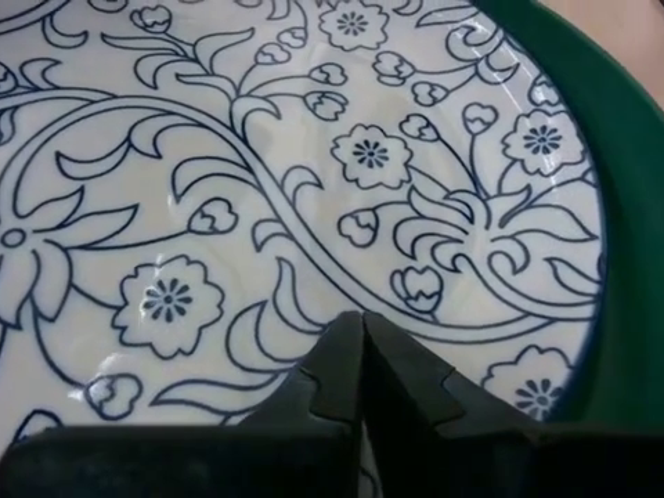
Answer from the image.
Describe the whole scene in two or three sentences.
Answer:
A glossy white surface with blue line drawings of flowers, leaves and curling vines fills most of the view, with a curved edge on the right. Beyond that edge is a green band, and a small pale pinkish area shows in the top right corner. Dark gripper jaws reach in from the bottom of the picture.
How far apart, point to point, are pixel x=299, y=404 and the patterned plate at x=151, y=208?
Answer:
About 3.4 inches.
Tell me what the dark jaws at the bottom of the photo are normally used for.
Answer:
They are normally used for gripping and holding objects.
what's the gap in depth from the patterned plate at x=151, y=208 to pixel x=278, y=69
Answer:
About 1.0 inches.
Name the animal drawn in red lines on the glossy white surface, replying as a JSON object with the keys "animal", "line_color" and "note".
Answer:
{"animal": null, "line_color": "blue", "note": "The lines are blue, not red, and they show flowers, leaves and vines rather than an animal."}
